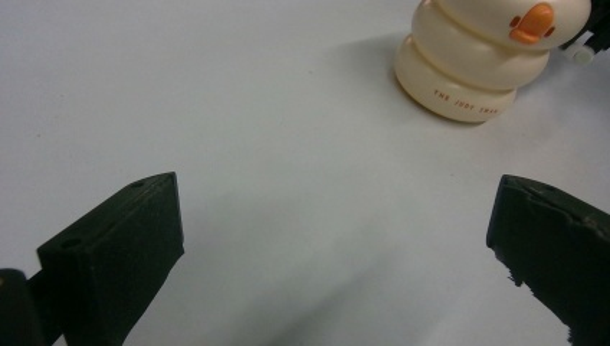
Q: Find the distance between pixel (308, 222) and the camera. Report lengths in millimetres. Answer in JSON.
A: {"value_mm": 169}
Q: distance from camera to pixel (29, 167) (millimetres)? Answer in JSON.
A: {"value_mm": 154}
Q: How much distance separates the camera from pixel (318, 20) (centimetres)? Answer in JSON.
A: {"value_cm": 30.9}
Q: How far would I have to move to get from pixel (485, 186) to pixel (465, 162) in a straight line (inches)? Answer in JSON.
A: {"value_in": 0.9}
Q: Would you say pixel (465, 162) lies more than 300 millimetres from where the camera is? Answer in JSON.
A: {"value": false}
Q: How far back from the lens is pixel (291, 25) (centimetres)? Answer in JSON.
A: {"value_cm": 29.2}
